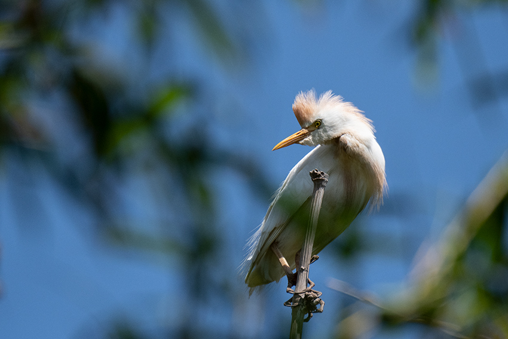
Query: Find the true width of the white bird at (340, 191).
Result: 165 mm
Query: What's the camera depth reading for the white bird at (340, 191)?
Result: 960 mm
